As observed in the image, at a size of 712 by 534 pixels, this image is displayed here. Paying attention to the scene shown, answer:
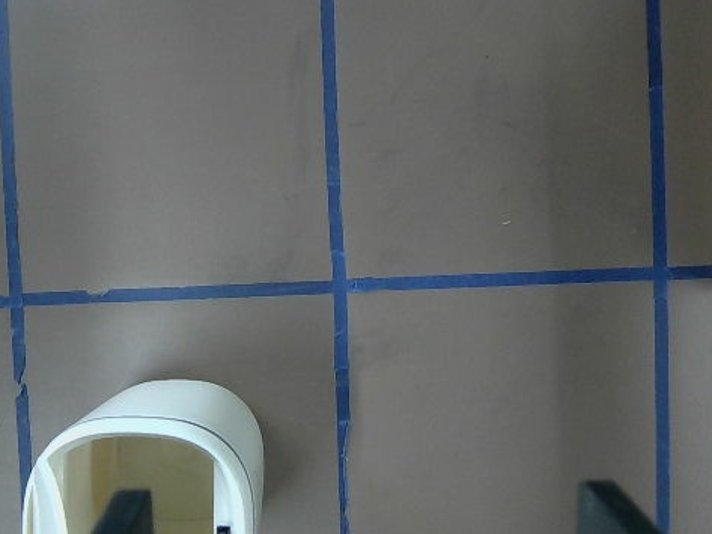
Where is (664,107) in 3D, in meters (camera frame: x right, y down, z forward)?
(0.225, -0.117, 0.517)

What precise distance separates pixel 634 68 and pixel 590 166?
0.08 m

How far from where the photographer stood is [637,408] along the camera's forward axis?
53.6 centimetres

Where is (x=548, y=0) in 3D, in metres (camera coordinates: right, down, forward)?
(0.140, -0.194, 0.507)

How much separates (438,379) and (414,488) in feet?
0.28

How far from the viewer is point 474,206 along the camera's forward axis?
0.52 metres

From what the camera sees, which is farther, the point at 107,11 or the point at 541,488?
the point at 541,488

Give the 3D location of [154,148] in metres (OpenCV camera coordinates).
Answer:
(-0.150, -0.088, 0.506)

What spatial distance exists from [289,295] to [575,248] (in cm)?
21.4

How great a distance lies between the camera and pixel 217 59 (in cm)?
50.2

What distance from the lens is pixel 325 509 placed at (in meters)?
0.54

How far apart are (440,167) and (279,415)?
0.728 feet

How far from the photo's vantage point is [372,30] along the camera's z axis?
0.51m

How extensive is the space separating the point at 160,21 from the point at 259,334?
0.24 m

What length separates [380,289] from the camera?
522mm

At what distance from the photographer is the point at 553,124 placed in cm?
51.6

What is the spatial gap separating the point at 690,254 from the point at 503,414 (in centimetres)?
18.1

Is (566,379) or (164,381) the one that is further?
(566,379)

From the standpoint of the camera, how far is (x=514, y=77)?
512mm

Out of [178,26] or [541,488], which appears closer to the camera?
[178,26]

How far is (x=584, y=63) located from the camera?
0.51 meters
